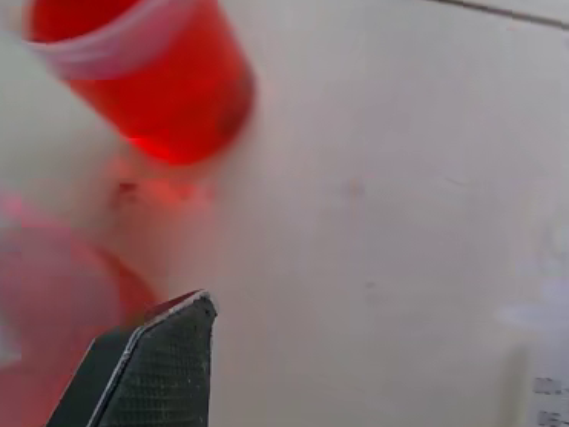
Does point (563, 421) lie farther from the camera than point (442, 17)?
Nope.
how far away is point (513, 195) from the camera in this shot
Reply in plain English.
It's roughly 20.8 cm from the lens.
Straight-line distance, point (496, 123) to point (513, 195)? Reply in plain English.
Roughly 2.9 cm in a straight line.
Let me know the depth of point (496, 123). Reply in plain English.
22.0 cm.
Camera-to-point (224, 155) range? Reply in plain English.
Close to 23.2 cm.
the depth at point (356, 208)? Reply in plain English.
21.7 cm or so.
